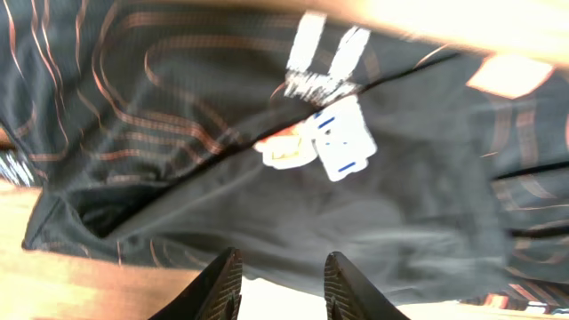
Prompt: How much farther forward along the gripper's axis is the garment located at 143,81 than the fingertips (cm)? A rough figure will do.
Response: 8 cm

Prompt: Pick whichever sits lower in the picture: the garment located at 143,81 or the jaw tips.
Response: The jaw tips

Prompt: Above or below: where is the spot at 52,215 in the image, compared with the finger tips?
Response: Above

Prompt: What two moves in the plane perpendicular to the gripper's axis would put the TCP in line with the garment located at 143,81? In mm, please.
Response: Left by 71 mm and up by 44 mm

